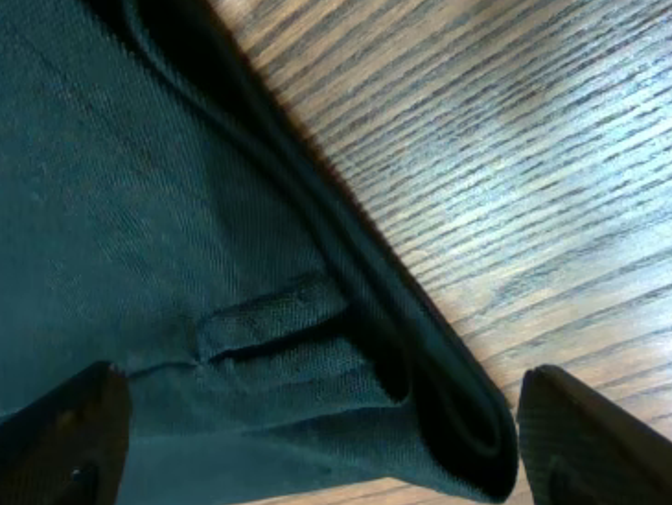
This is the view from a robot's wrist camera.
> The gripper needs to line up with the black garment at (39, 203); what side-to-side move does that take, in m? A rough figure will do. Answer in JSON. Count right as positive.
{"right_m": -0.06}
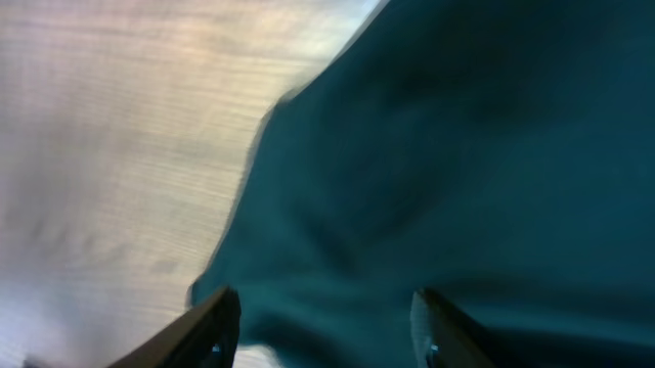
> The gripper needs to line up with the garment at (451, 177); what side-to-side move does that take, in m? A rough figure will do. Answer in JSON. Use signs: + is right.
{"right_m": 0.06}
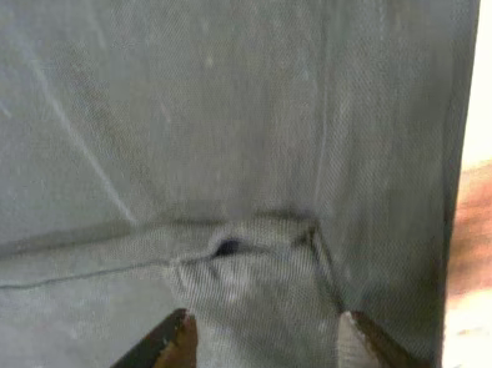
> The gripper needs to line up with the grey garment at (118, 99); what side-to-side move does that take, in m? A rough figure will do. Answer in JSON. Use signs: + is right.
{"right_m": -0.06}
